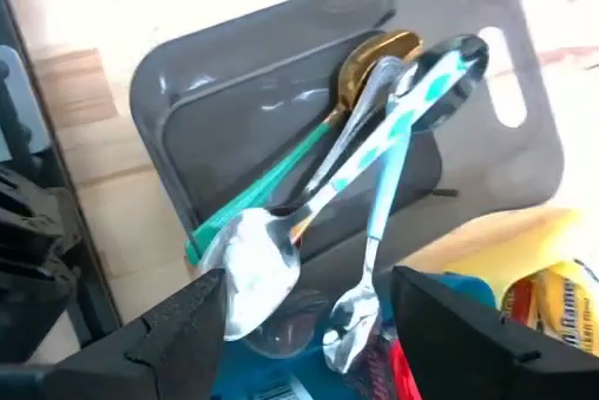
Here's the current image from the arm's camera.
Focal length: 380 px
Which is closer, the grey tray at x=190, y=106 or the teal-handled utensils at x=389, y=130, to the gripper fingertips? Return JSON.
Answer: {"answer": "teal-handled utensils"}
